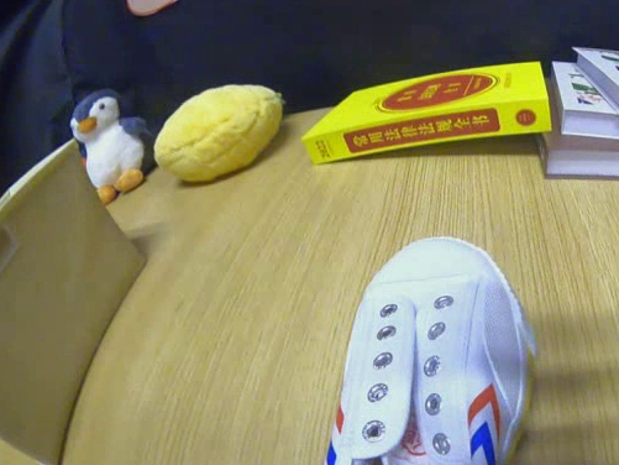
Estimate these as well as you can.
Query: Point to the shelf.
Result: I can't tell, because I don't see any shelf.
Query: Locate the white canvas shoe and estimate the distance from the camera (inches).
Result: (434, 366), 5.6 inches
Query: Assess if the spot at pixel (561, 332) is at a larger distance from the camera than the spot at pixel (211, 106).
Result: No
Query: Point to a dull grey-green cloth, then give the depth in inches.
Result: I don't see the dull grey-green cloth anywhere in the frame.
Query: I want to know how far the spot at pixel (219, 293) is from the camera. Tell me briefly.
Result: About 13.0 inches from the camera.
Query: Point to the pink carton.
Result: This photo doesn't show any pink carton.
